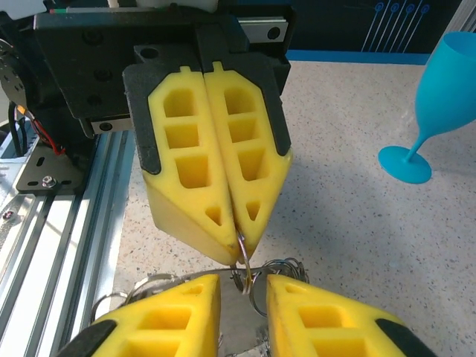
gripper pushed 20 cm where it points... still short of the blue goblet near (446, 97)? Yes.
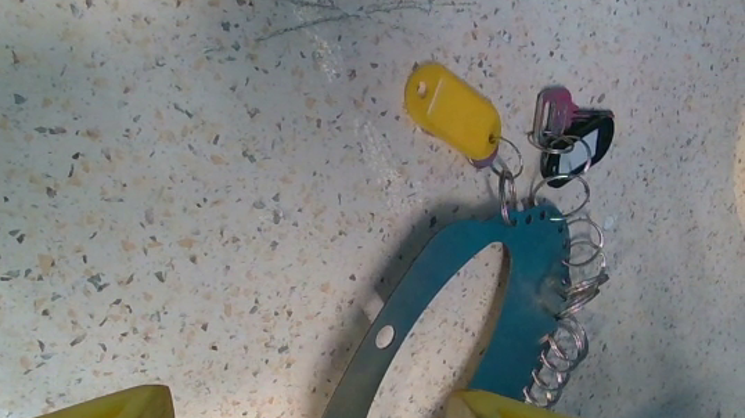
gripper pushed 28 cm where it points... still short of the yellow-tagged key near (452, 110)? No.
